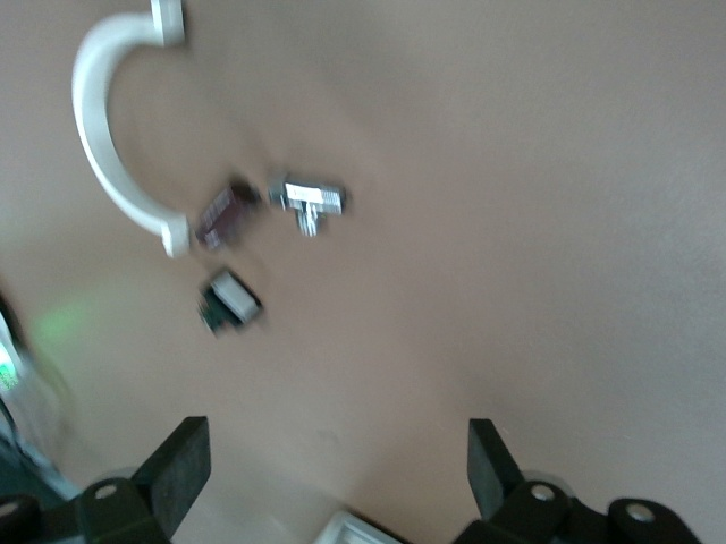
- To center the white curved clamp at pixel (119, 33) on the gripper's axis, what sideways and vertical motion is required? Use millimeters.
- Left: 171 millimeters, then up: 226 millimeters.
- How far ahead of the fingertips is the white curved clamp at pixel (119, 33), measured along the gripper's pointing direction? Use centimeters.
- 17.5 centimeters.
